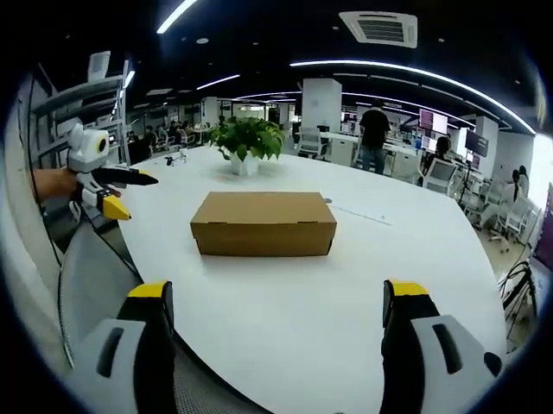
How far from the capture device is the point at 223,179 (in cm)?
83.9

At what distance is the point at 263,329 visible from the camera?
0.765 ft

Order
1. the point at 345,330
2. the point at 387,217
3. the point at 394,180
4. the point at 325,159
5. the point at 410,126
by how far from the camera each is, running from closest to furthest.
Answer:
the point at 345,330, the point at 387,217, the point at 394,180, the point at 325,159, the point at 410,126

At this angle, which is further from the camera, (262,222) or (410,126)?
(410,126)

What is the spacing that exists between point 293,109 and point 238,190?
5795 mm

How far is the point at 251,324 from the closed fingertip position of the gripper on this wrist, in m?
0.183

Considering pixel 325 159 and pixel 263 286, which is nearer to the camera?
pixel 263 286

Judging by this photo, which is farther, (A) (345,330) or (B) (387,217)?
(B) (387,217)

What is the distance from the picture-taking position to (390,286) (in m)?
0.087

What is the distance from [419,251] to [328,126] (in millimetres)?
5620

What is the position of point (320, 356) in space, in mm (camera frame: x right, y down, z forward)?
(63, 219, 186)

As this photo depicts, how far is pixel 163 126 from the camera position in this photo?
17.263 ft

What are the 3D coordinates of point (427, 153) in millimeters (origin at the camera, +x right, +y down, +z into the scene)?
(2678, -908, 2335)

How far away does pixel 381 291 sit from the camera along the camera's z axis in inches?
11.13

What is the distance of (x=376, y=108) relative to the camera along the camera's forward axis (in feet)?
7.341

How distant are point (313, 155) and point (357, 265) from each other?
3.383 m

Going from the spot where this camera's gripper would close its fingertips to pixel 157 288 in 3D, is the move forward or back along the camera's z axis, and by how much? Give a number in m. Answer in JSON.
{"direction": "back", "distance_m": 0.046}

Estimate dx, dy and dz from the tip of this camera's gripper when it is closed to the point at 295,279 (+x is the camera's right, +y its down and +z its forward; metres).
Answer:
(0.023, 0.091, 0.203)

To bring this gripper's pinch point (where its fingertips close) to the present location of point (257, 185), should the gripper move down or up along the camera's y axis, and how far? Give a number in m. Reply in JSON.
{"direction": "up", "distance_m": 0.136}

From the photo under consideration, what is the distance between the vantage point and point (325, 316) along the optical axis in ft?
0.821

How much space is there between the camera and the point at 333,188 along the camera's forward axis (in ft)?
2.489

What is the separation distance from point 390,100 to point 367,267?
21.581 ft

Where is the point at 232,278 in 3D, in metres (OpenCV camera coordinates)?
(-0.088, 0.145, 0.327)

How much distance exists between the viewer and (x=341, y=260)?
0.372 m

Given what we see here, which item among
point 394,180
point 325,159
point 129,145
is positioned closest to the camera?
point 394,180

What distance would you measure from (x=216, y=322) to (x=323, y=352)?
0.567ft

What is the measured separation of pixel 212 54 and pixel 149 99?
3.446 metres
